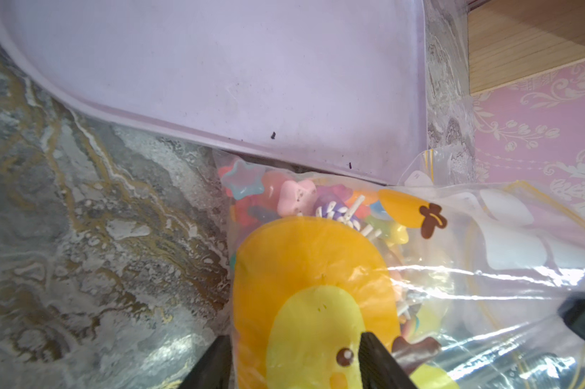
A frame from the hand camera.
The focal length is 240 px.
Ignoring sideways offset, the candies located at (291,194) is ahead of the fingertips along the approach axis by 3.3 cm.
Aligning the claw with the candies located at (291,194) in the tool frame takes 0.2 cm to the left and 4.7 cm up.
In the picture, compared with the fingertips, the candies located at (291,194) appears higher.
